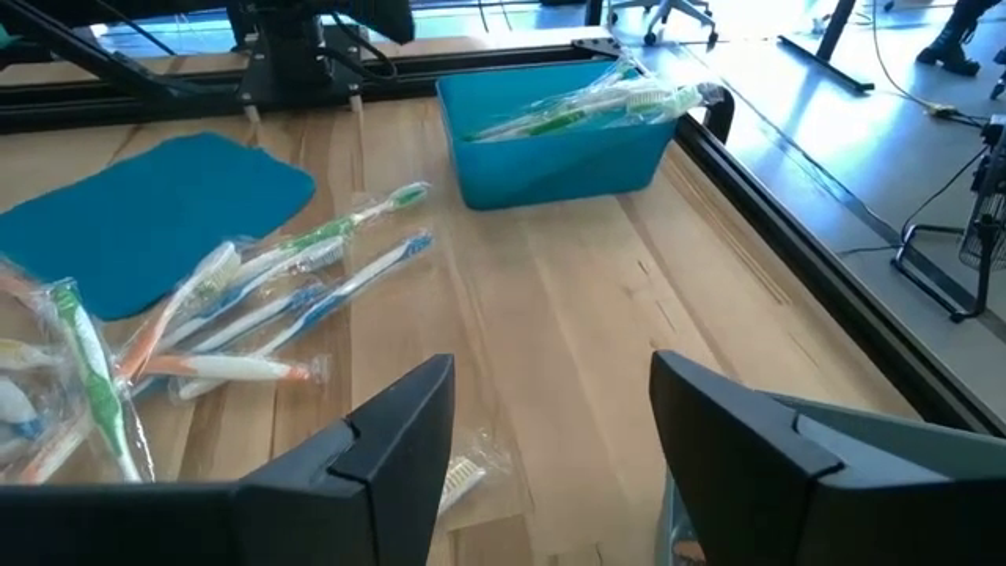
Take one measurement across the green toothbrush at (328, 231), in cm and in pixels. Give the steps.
True span ~ 16.6 cm
Endpoints: (237, 274), (430, 185)
Span in pixels = sqrt((430 - 237)**2 + (274 - 185)**2) = 213 px
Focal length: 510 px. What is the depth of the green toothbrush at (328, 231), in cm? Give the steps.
Depth = focal length * true span / span in pixels = 510 * 16.6 / 213 = 39.7 cm
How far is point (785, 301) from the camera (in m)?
0.356
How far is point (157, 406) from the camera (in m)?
0.287
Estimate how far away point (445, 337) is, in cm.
32.9
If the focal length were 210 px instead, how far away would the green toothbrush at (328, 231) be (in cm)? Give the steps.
Depth = focal length * true span / span in pixels = 210 * 16.6 / 213 = 16.4 cm
